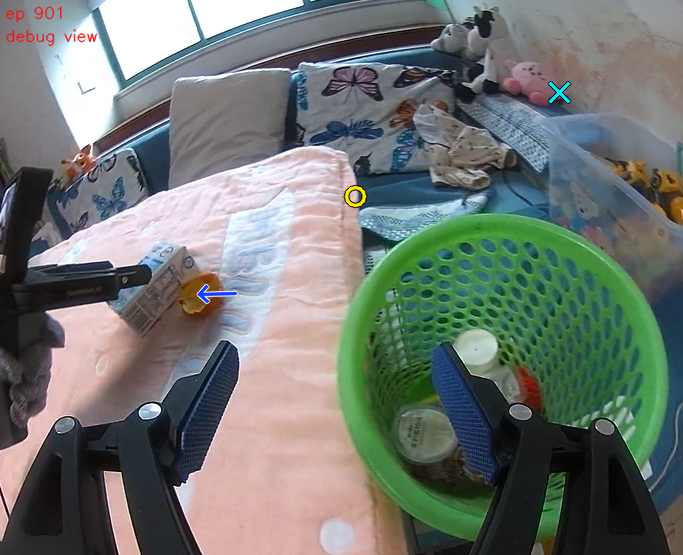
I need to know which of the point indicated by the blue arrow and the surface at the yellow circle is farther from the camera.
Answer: The surface at the yellow circle.
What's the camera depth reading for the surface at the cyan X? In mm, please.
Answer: 718 mm.
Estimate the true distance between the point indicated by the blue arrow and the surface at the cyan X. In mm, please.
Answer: 1112 mm.
